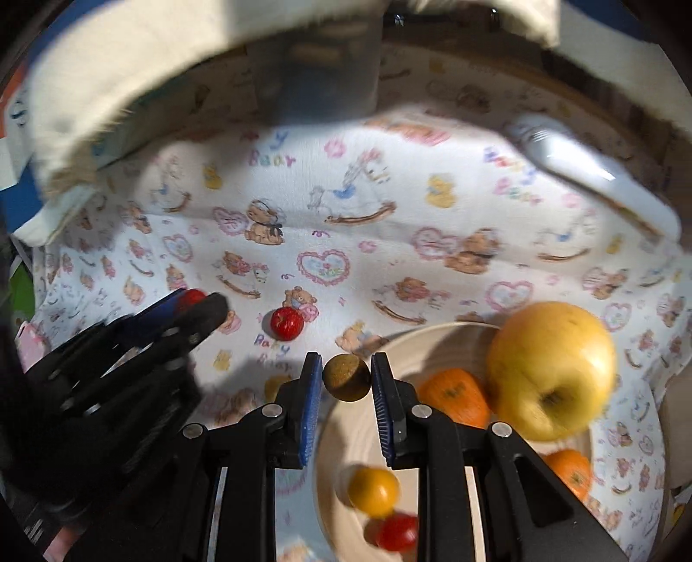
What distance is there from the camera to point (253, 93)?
18.0 cm

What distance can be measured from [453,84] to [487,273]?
0.160 m

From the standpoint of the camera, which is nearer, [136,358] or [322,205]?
[136,358]

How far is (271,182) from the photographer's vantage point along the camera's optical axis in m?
0.135

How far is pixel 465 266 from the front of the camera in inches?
6.03

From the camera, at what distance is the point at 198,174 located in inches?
5.41

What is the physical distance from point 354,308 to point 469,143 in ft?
0.450

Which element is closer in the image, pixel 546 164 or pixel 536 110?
pixel 546 164

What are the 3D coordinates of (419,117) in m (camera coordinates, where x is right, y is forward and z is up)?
(0.046, 0.135, 0.109)

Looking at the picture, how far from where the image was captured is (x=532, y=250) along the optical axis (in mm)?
131

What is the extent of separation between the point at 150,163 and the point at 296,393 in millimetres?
186

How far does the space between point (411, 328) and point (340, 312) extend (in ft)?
0.183

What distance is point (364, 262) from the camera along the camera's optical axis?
16.8 centimetres

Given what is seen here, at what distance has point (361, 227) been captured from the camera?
0.486 feet

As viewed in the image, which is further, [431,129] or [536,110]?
[536,110]

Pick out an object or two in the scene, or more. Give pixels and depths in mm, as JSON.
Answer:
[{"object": "big yellow apple", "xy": [552, 368], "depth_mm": 96}, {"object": "small brown round fruit", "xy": [347, 377], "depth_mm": 113}, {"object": "loose red fruit", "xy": [286, 323], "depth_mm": 190}, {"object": "small yellow fruit", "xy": [374, 493], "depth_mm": 106}, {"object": "grey container", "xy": [316, 78], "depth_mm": 105}, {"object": "cream plate", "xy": [433, 335], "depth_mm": 177}]

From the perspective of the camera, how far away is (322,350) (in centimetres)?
19.8

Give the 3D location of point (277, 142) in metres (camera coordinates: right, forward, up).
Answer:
(-0.036, 0.121, 0.079)
